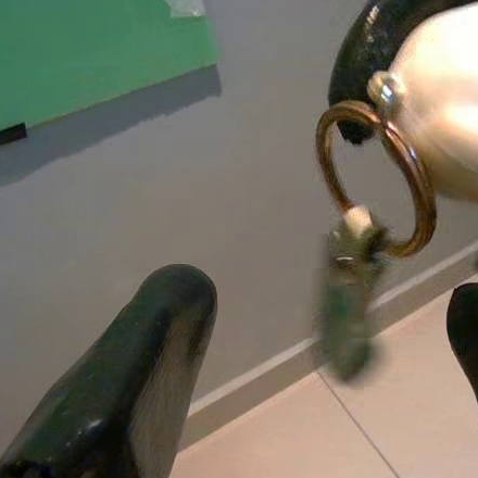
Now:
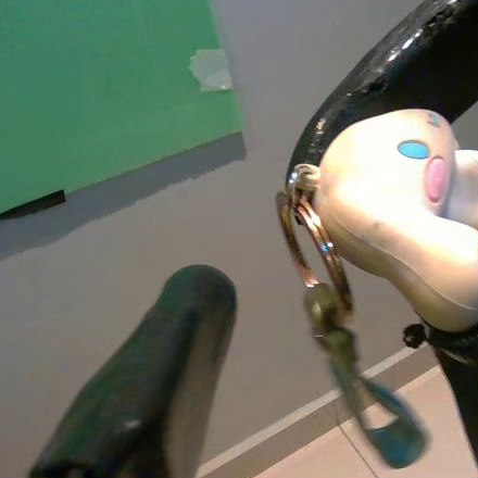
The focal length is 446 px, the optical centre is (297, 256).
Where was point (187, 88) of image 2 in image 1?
[156, 13]
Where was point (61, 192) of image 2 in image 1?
[22, 126]
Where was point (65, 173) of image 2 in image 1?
[25, 104]
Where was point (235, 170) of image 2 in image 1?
[210, 107]
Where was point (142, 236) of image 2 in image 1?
[113, 176]
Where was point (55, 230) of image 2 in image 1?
[18, 168]
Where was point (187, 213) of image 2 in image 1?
[160, 152]
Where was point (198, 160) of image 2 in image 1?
[170, 95]
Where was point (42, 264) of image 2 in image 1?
[6, 204]
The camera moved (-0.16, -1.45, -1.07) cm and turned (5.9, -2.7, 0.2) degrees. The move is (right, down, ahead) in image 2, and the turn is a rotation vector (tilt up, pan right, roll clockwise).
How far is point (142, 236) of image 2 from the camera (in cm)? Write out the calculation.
Same point in image 1: (113, 176)
Lens distortion: small
With the camera's turn undone = (113, 176) rotated by (-5.9, 2.7, -0.2) degrees = (139, 224)
Parallax in y = 224 - 236 = -12 px
Pixels from centre = 224 - 256 = -32 px
Depth = (focal length * move down - pixels from centre * move ahead) / parallax = (446 * (-1.45) - (-32) * (-1.07)) / (-12) = (-646.7 - 34.24) / (-12) = -680.94 / (-12) = 56.7 cm
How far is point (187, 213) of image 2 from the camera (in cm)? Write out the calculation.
Same point in image 1: (160, 152)
Lens distortion: small
With the camera's turn undone = (160, 152) rotated by (-5.9, 2.7, -0.2) degrees = (185, 201)
Parallax in y = 201 - 213 = -12 px
Pixels from centre = 201 - 256 = -55 px
Depth = (focal length * move down - pixels from centre * move ahead) / parallax = (446 * (-1.45) - (-55) * (-1.07)) / (-12) = (-646.7 - 58.85) / (-12) = -705.55 / (-12) = 58.8 cm
